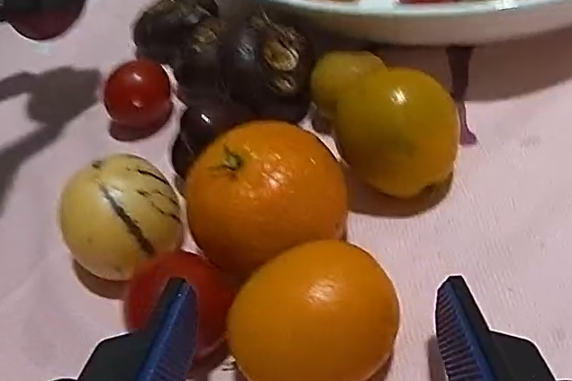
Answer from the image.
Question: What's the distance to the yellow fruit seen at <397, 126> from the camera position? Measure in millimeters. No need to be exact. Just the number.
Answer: 153

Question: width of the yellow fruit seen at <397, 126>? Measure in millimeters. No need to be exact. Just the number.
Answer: 36

